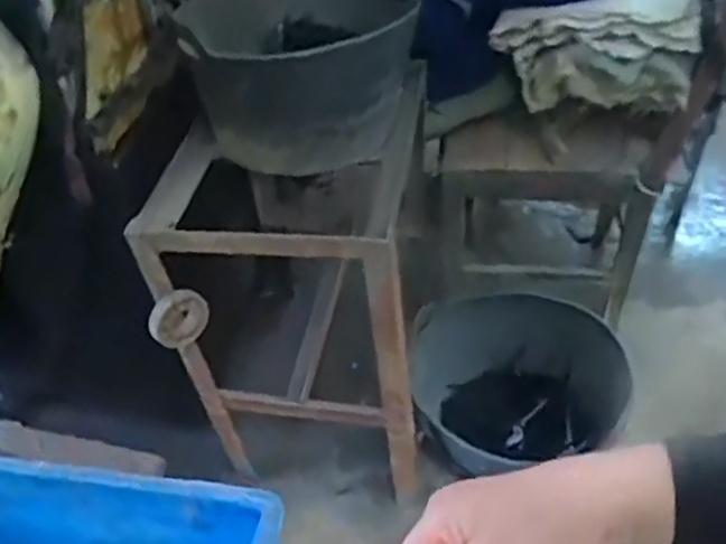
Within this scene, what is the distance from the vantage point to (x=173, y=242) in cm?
105.3

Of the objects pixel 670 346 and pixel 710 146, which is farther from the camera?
pixel 710 146

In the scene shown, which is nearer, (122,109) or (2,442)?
(122,109)

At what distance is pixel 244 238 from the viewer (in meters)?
1.02

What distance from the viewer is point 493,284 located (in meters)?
1.56

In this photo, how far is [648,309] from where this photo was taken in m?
1.75

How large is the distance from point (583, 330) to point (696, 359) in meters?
0.30

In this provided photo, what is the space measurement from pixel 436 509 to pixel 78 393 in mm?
1285

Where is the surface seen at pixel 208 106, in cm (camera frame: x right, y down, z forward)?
(-23.1, -24.8, 112.0)

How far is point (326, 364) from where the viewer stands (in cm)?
161.0

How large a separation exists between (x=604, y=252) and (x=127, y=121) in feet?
4.20

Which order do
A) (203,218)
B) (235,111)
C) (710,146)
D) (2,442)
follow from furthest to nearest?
1. (710,146)
2. (203,218)
3. (2,442)
4. (235,111)

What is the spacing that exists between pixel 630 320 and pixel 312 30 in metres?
0.91

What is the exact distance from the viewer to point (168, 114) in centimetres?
114.9

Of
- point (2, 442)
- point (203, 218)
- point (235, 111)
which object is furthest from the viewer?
point (203, 218)

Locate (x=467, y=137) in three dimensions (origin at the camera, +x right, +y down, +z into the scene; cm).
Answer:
(21.6, -27.8, 154.2)

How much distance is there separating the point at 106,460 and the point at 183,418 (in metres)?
0.16

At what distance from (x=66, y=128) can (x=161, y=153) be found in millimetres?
150

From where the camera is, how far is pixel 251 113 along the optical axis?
1.09m

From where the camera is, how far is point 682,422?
5.059 feet

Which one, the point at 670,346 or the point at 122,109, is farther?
the point at 670,346

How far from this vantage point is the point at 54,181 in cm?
114.5

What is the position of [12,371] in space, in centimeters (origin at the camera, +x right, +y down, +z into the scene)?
(-71.2, 20.2, 152.1)
